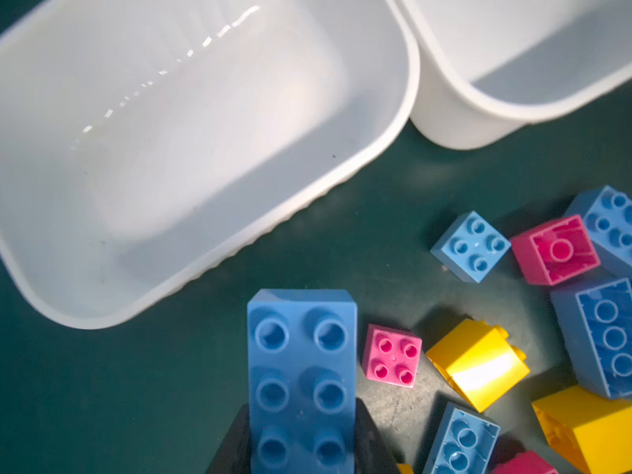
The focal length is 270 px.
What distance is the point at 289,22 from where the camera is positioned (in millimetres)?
209

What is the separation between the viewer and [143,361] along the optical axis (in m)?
0.191

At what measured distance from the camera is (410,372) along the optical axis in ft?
0.560

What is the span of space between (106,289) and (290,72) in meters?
0.196

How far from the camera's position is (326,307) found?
0.075 m

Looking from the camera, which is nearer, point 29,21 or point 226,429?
point 29,21

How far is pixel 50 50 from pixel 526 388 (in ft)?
1.192

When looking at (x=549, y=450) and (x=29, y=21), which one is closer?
(x=29, y=21)

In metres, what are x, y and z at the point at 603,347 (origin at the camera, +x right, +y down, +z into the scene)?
(0.178, 0.064, 0.173)

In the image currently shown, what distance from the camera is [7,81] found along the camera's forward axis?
0.482 ft

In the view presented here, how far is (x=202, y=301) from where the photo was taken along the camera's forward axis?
19.4 centimetres

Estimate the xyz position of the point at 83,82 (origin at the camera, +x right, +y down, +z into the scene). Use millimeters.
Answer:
(-152, -94, 171)

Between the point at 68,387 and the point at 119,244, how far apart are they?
0.379 ft

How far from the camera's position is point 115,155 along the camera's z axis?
0.200 meters

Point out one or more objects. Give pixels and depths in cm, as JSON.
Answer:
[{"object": "long blue brick", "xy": [301, 369], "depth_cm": 7.4}]

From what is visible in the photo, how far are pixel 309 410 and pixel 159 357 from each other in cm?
17.3

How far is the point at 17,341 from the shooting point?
7.56 inches
